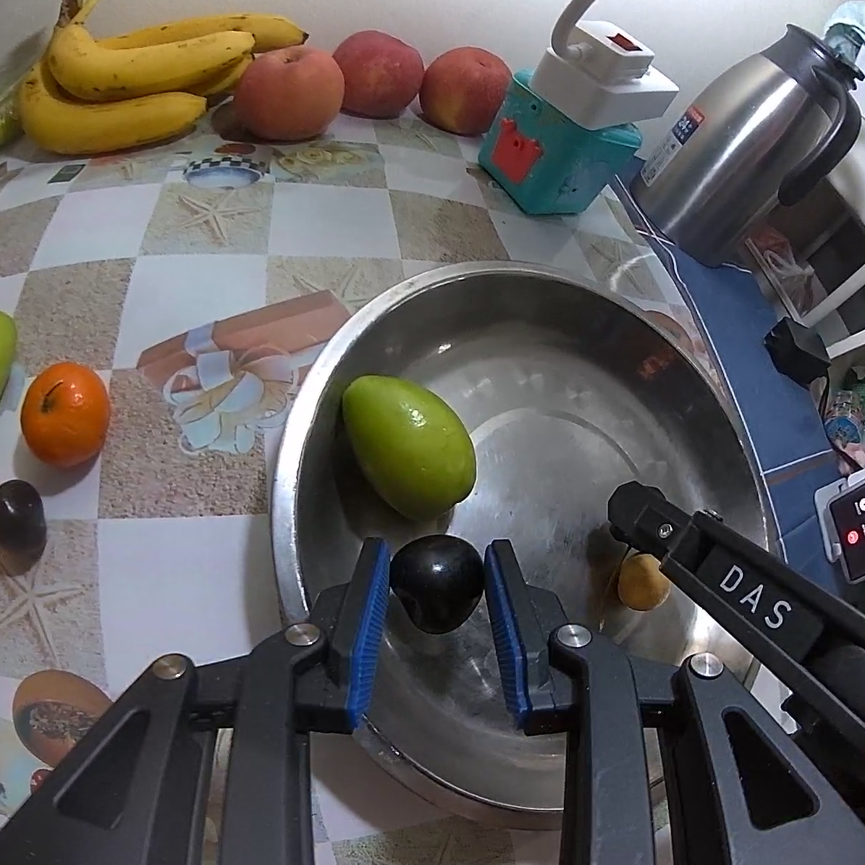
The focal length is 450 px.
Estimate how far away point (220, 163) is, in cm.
20.8
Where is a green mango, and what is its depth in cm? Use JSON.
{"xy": [408, 447], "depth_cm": 13.8}
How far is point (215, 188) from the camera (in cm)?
19.8
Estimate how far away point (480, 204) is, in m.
0.260
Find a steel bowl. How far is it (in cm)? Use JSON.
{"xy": [309, 446], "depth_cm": 13.1}
